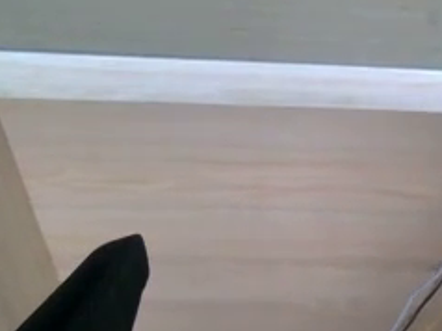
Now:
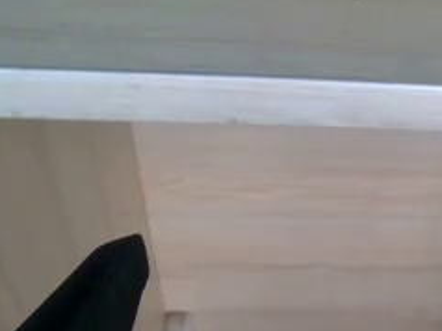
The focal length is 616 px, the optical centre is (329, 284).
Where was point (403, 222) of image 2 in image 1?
[290, 214]
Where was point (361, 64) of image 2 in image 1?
out of view
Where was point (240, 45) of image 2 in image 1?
out of view
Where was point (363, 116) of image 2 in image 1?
out of view
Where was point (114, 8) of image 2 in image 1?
out of view
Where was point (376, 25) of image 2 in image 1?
out of view
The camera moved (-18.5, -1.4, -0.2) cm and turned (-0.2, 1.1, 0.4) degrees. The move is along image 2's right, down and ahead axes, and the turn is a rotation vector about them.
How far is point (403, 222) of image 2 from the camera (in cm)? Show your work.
Same point in image 1: (290, 214)
Lens distortion: small
With the camera's turn undone = (290, 214) rotated by (0.2, -1.1, -0.4) degrees = (278, 212)
Parallax in x = 278 - 403 = -125 px
Pixels from centre = 278 - 329 = -51 px
Depth = (focal length × move right - pixels from centre × move ahead) / parallax = (616 × (-18.5) - (-51) × (-0.2)) / (-125) = (-11396 - 10.2) / (-125) = -11406.2 / (-125) = 91.2 cm
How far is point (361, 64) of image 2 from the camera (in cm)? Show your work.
Same point in image 1: out of view, so can't triangulate
Depth ≈ 21.7 cm
